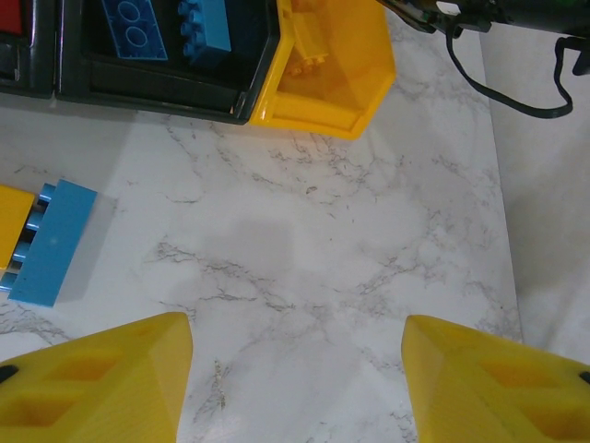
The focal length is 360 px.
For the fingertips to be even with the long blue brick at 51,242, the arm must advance 8.1 cm.
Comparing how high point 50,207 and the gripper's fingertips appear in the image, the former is higher.
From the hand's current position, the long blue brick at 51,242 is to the left.
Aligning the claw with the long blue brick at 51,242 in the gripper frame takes 12.5 cm to the left and 2.6 cm down.
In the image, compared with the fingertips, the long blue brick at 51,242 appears higher.
